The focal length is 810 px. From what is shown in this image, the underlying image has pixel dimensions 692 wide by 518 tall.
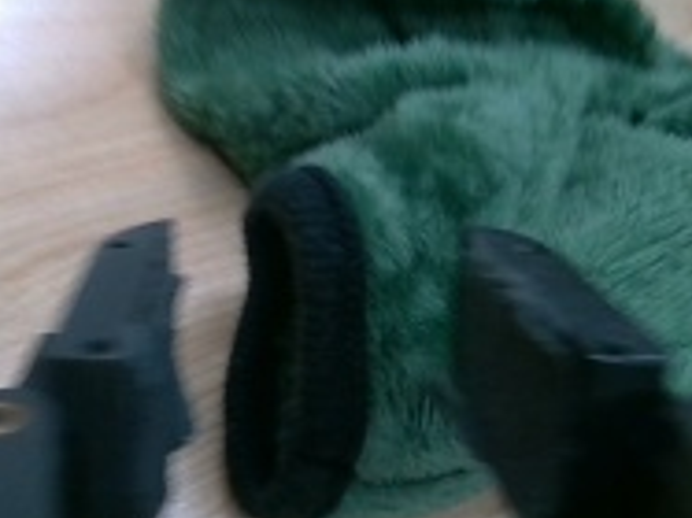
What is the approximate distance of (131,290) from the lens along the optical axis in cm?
8.4

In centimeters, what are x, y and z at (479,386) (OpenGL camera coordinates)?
(1.5, -1.5, -9.5)

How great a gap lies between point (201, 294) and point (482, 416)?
0.068 meters

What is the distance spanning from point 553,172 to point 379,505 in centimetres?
6.9

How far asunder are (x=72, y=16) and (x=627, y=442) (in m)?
0.146

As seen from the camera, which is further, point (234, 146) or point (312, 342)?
point (234, 146)

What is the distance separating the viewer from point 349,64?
0.164 metres

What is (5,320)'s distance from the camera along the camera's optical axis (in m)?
0.126

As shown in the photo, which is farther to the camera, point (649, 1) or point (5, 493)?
point (649, 1)

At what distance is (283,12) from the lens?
7.00 inches

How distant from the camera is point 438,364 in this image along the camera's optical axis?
125mm

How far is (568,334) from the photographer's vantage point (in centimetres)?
7.7

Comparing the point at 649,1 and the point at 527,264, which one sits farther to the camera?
the point at 649,1

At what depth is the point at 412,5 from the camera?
188 mm

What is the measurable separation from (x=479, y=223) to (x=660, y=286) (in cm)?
3.5

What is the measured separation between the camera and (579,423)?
74 millimetres

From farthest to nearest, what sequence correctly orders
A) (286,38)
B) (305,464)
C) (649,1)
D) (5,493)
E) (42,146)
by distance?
(649,1) → (286,38) → (42,146) → (305,464) → (5,493)

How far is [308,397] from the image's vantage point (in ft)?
0.389

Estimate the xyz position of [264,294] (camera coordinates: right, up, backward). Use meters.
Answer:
(-0.014, -0.006, -0.132)

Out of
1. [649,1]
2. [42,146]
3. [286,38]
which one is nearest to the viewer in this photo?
[42,146]

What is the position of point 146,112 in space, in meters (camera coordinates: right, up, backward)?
(-0.042, 0.031, -0.165)
